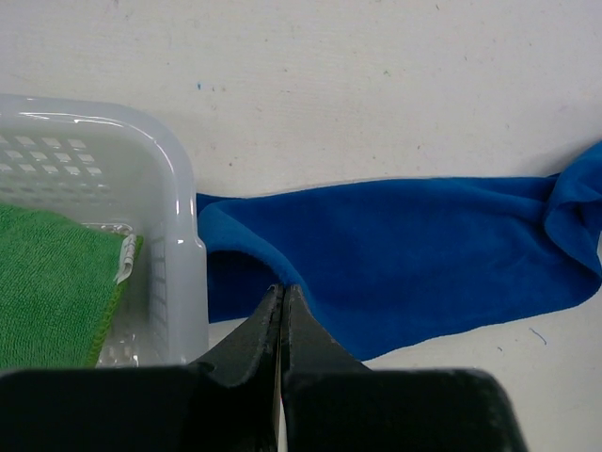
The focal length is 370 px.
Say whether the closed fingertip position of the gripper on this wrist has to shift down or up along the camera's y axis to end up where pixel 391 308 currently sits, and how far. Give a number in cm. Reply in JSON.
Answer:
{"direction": "down", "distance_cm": 3.8}

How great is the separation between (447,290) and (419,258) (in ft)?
0.13

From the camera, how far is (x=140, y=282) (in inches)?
9.34

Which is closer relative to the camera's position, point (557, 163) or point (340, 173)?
point (340, 173)

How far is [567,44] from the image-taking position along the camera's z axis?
375 millimetres

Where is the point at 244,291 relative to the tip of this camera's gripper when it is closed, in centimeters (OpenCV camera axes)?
(-3.5, 1.8, 10.3)

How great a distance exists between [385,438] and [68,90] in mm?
303

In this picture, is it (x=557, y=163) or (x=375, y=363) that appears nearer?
(x=375, y=363)

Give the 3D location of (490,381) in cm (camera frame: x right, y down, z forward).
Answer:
(1.7, 1.4, 3.3)

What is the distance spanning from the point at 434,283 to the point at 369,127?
141 millimetres

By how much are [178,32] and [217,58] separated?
0.03m

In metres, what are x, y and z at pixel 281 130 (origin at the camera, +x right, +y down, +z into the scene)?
(-0.020, -0.078, 0.289)

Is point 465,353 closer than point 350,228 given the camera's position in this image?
No

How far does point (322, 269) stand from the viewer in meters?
0.27

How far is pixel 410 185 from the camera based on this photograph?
0.961ft

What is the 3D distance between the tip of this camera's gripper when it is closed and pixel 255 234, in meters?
0.09

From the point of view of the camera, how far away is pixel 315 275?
0.889ft

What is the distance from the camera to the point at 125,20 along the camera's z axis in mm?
265

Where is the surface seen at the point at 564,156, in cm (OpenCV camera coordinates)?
(25.8, -7.2, 36.3)

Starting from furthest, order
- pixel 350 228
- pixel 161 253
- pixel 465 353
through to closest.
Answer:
1. pixel 465 353
2. pixel 350 228
3. pixel 161 253

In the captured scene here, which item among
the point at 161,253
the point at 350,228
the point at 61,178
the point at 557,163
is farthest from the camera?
the point at 557,163

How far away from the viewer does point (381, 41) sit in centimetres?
31.9

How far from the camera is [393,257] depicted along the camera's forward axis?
287mm

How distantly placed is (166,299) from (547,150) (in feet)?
1.23

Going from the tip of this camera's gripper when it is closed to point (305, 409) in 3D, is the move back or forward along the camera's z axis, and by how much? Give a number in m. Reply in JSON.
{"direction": "back", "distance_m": 0.117}

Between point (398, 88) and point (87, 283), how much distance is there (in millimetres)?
278

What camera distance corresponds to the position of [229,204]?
0.26 m
